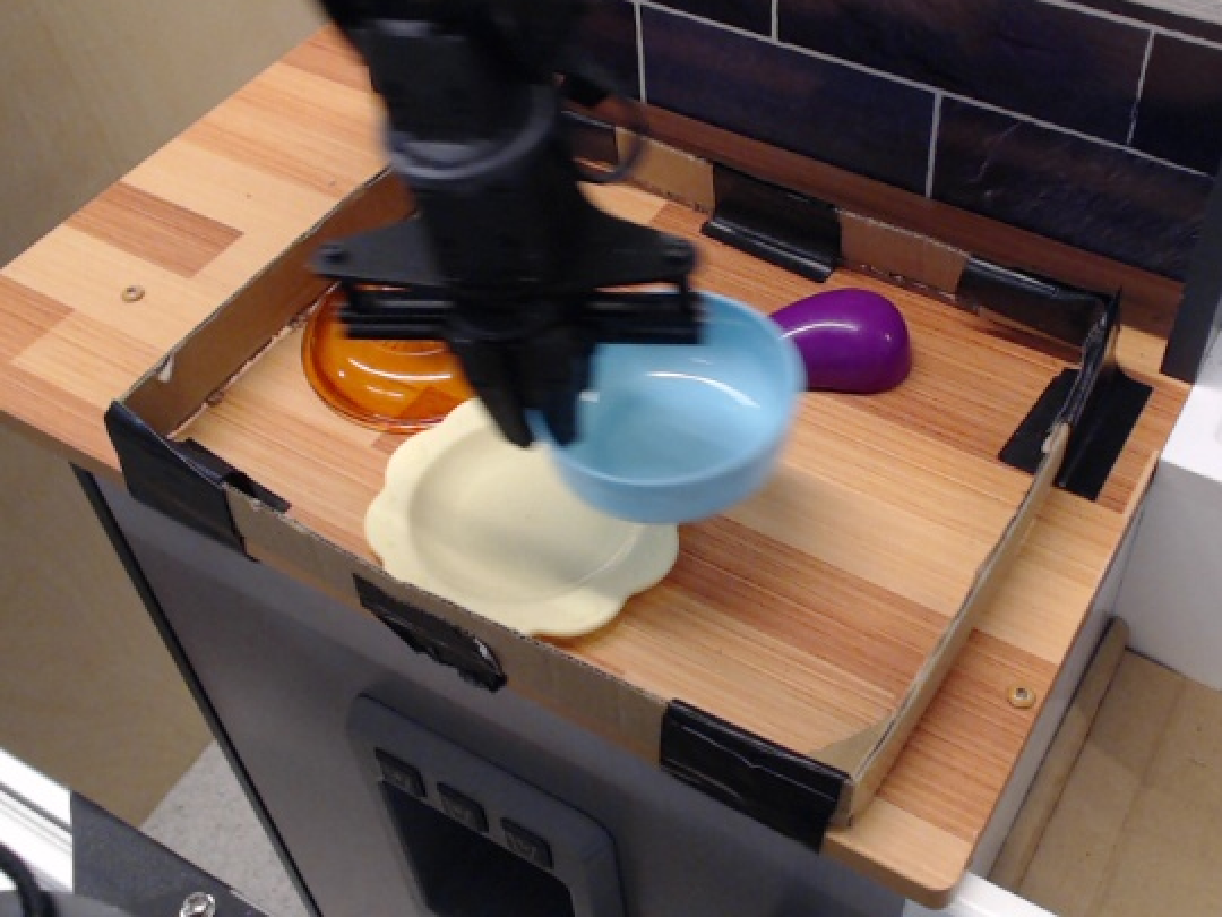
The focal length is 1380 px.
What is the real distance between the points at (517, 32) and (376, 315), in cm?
11.0
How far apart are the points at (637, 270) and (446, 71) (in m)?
0.075
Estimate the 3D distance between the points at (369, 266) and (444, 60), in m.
0.082
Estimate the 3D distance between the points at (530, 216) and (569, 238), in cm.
2.8
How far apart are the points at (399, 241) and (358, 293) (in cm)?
1.9
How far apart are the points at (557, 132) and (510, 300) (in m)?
0.045
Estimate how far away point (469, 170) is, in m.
0.309
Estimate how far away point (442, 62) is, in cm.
29.4
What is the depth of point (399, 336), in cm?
37.8
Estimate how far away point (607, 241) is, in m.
0.355
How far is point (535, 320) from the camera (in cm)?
36.7
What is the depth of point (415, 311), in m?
0.371
